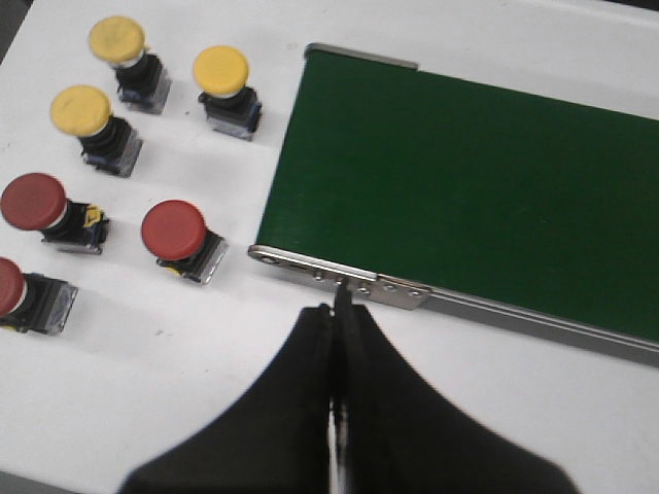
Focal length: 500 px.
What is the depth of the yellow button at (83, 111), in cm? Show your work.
Physical size ≈ 3.7 cm
Edge pixels: (50, 111), (110, 111)
Apparent size = 110 - 50 = 60 px
Depth = focal length × physical size / apparent size = 500 × 3.7 / 60 = 30.8 cm
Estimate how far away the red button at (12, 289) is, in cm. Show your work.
Physical size ≈ 2.7 cm
Edge pixels: (12, 262), (12, 310)
Apparent size = 310 - 262 = 48 px
Depth = focal length × physical size / apparent size = 500 × 2.7 / 48 = 28.1 cm
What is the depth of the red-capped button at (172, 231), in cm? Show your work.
Physical size ≈ 3.7 cm
Edge pixels: (151, 252), (196, 208)
Apparent size = √((196 - 151)² + (252 - 208)²) = 63 px
Depth = focal length × physical size / apparent size = 500 × 3.7 / 63 = 29.4 cm
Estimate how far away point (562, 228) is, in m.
0.319
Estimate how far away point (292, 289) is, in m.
0.370
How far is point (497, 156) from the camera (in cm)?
33.4
